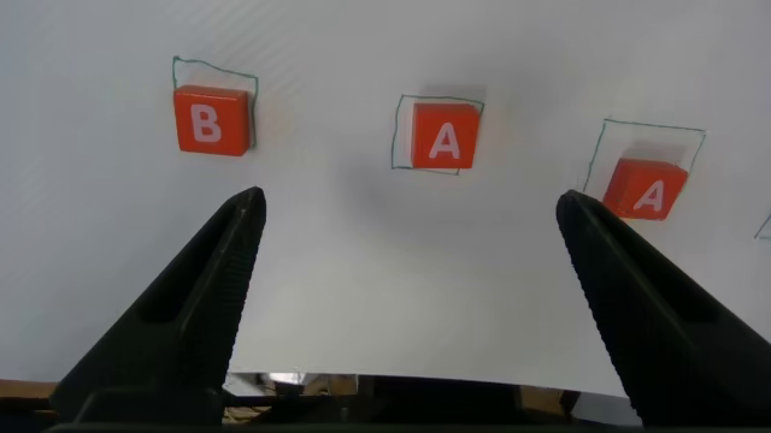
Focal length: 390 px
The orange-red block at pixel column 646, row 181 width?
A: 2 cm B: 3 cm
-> B: 3 cm
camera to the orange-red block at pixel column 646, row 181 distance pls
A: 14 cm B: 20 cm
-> B: 20 cm
